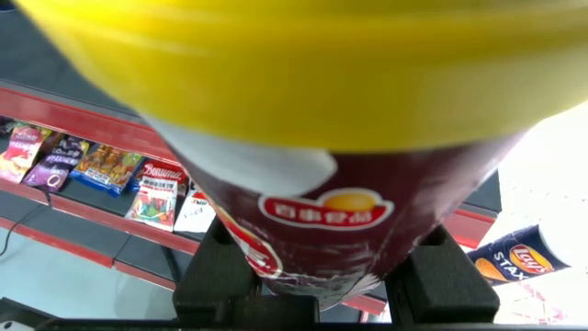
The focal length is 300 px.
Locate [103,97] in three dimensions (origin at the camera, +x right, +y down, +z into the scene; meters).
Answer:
(-0.235, -0.086, 0.375)

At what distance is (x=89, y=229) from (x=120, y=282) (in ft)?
0.78

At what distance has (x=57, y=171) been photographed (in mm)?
794

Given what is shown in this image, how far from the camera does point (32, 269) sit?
1.12 m

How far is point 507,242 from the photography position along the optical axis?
450 millimetres

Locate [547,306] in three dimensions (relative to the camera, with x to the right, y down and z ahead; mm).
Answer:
(714, 391, 845)

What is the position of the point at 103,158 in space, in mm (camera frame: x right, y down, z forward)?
(-498, -21, 797)

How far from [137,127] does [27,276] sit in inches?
46.56

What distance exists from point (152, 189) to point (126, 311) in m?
0.59

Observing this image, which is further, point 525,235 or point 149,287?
point 149,287

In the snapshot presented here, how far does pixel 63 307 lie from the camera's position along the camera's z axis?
1.05 meters

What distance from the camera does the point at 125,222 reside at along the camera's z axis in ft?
2.43

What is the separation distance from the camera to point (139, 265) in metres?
1.07

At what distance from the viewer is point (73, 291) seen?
107.6cm

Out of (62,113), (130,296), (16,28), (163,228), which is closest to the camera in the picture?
(62,113)

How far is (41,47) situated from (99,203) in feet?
1.39

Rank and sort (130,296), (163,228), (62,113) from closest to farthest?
(62,113) → (163,228) → (130,296)

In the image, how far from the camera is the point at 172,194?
732mm

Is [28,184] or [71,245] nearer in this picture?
[28,184]

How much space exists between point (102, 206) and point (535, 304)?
1.22 metres

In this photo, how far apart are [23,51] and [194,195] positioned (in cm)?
40.2

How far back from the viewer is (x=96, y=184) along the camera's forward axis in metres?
0.76

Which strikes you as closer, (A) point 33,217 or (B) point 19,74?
(B) point 19,74
